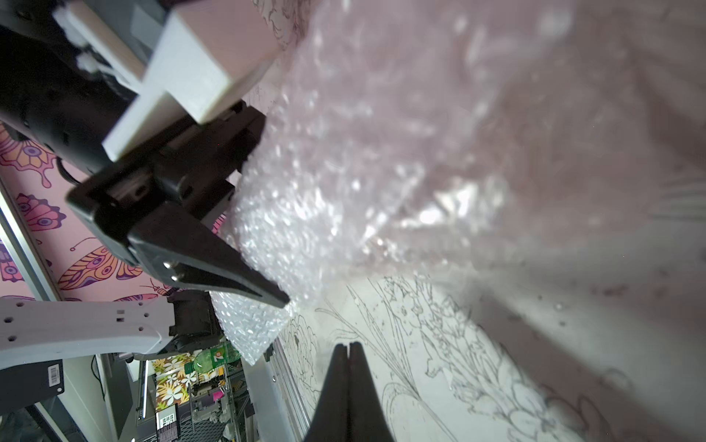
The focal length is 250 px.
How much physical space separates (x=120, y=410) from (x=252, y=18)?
1.19m

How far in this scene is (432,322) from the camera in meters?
0.11

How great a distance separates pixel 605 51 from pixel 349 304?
16.2 cm

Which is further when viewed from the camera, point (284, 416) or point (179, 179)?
point (284, 416)

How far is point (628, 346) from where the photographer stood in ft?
0.20

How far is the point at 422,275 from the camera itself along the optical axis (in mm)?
113

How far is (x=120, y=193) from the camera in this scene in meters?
0.11

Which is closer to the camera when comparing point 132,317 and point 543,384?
point 543,384

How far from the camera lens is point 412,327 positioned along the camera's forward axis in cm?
12.4

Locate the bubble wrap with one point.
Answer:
[306,214]

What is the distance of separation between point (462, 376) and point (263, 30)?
143 mm

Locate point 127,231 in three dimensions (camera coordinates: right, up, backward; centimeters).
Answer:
(-10.5, -0.7, -11.7)

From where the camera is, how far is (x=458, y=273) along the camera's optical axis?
0.318ft

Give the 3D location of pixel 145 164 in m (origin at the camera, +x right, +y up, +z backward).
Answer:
(-0.098, 0.024, -0.120)

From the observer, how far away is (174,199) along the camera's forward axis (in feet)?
0.41

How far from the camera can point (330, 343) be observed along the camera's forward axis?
213 millimetres

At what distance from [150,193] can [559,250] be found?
6.65 inches

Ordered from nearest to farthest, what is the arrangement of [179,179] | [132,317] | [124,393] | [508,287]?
1. [508,287]
2. [179,179]
3. [132,317]
4. [124,393]
